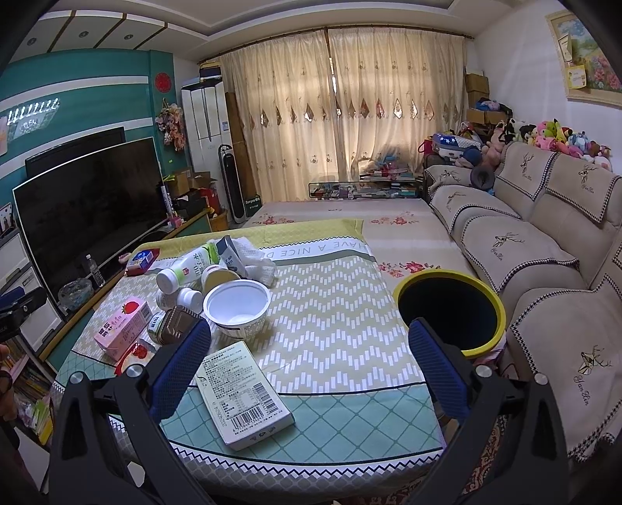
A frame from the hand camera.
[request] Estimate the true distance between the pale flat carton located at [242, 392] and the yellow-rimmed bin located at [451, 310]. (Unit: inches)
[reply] Approx. 18.0 in.
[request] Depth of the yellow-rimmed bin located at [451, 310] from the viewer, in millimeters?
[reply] Approx. 455 mm.
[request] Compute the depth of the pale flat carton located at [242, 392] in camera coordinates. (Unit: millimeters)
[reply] Approx. 205 mm.
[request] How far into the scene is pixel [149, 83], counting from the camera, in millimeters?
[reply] Approx. 1613 mm.
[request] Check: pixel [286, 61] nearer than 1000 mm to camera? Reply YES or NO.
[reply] NO.
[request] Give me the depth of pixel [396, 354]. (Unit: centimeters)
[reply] Approx. 25.7 cm.
